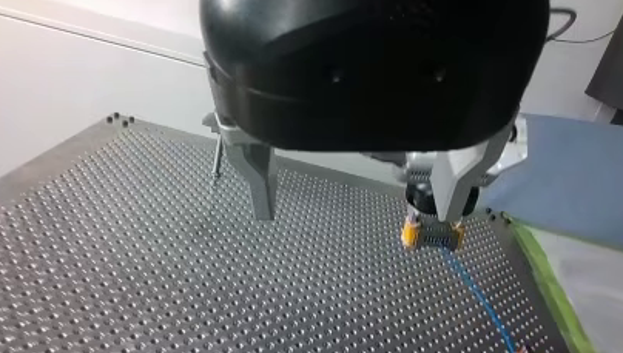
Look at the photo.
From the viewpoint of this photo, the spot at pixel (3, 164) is 1509 mm away.
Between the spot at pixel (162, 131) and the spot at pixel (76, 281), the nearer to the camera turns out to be the spot at pixel (76, 281).
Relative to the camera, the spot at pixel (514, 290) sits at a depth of 697 mm.
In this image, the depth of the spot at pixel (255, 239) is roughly 657 mm.
